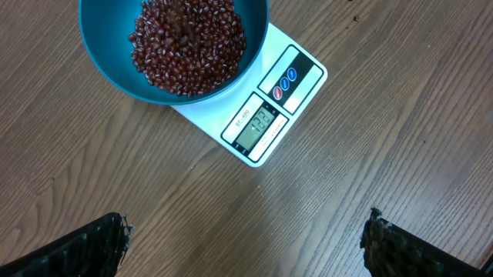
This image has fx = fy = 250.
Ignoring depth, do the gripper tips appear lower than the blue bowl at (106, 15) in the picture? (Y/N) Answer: Y
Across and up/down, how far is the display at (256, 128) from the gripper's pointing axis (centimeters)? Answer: 1.1 right and 4.8 down
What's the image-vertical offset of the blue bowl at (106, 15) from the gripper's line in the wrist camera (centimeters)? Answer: 7.4 up
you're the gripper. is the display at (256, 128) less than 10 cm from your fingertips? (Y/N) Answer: N
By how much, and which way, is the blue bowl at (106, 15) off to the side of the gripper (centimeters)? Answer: 13.9 left
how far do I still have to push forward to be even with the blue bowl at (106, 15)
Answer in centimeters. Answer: 20.3
